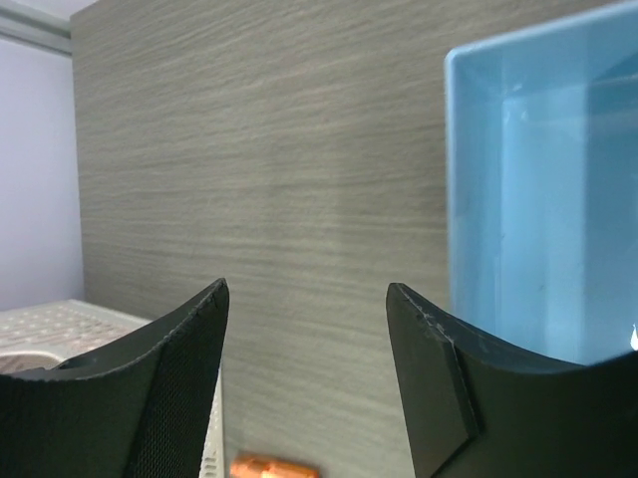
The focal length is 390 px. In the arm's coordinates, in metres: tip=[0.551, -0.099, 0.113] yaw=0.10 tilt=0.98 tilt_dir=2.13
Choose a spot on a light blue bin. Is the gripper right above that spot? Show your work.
Light blue bin: pixel (543, 97)
Spot straight below the gripper: (400, 267)
Offset right in the picture ≈ 0.072 m
Offset up in the picture ≈ 0.083 m
Picture right, in the arm's axes = (cos(yaw), sin(yaw)) = (cos(0.10), sin(0.10)) = (0.995, 0.100)
Picture up, in the arm's axes = (-sin(yaw), cos(yaw)) = (-0.100, 0.995)
Move = offset right × picture right + offset up × picture up = 0.072 × (0.995, 0.100) + 0.083 × (-0.100, 0.995) = (0.063, 0.090) m
Target = tip + move = (0.551, -0.099) + (0.063, 0.090) = (0.614, -0.009) m
Distance to move = √(0.063² + 0.090²) = 0.110 m
Lined up (within 0.02 m)? 0.110 ≥ 0.02, so no
